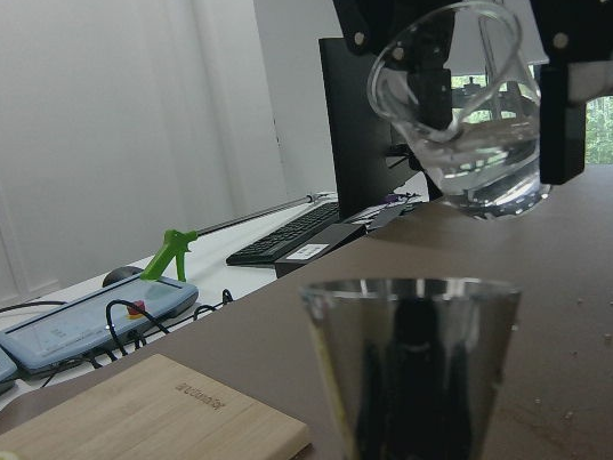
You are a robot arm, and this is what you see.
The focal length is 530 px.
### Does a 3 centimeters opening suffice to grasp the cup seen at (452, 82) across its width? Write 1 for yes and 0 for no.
0

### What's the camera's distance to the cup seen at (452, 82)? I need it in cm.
approximately 17.7 centimeters

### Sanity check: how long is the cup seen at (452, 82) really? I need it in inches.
approximately 3.0 inches

